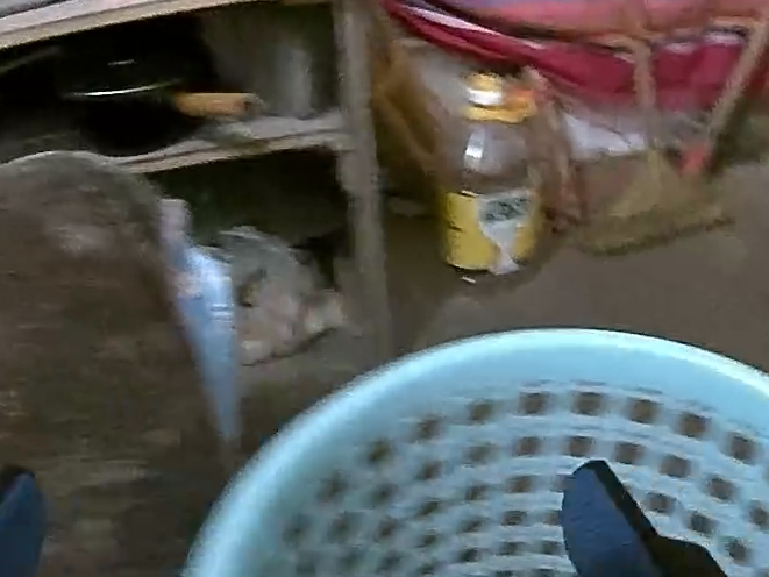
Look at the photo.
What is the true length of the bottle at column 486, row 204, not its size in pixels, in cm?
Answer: Somewhere around 30.4 centimeters.
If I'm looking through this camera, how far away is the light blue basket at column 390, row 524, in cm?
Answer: Around 28.7 centimeters.
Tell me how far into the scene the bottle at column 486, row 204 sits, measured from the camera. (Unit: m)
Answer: Looks like 1.027 meters.
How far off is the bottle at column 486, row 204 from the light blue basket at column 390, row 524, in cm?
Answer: My estimate is 80.2 centimeters.
